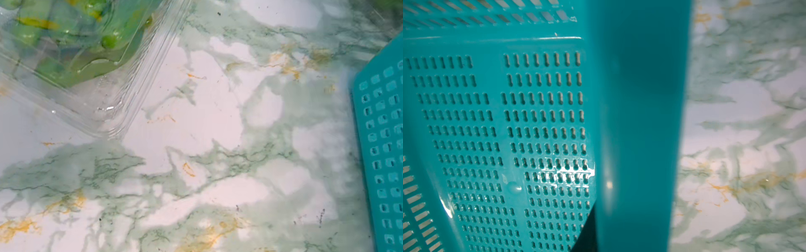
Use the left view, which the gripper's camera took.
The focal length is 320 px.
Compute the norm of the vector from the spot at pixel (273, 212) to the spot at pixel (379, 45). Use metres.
It's about 0.203 metres.
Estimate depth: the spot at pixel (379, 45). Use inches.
It's roughly 14.5 inches from the lens.
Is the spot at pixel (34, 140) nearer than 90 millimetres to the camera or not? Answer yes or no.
no
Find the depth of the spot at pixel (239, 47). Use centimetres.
Estimated at 29.6 centimetres.
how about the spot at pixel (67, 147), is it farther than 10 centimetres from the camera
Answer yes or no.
yes
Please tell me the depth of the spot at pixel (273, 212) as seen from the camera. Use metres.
Roughly 0.270 metres from the viewpoint.
